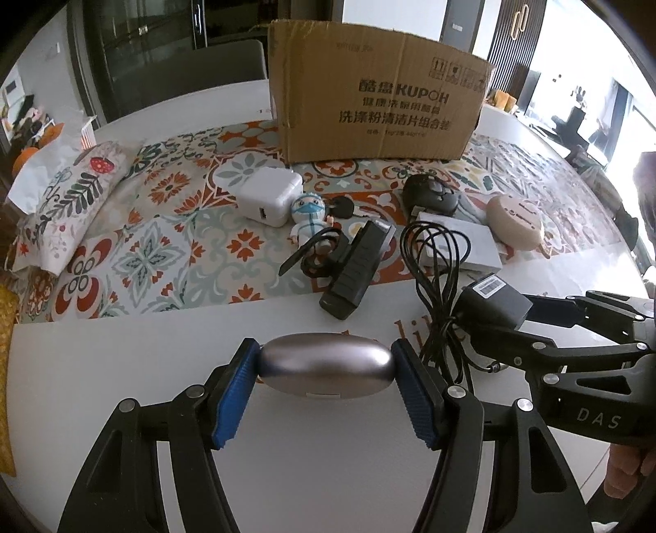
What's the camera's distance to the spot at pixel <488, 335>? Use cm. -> 11.5
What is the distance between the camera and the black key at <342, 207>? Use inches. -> 8.3
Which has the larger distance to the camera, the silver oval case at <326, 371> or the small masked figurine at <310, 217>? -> small masked figurine
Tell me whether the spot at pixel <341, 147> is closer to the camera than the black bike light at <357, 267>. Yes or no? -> No
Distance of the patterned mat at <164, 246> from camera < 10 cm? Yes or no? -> No
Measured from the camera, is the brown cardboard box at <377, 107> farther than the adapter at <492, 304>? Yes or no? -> Yes
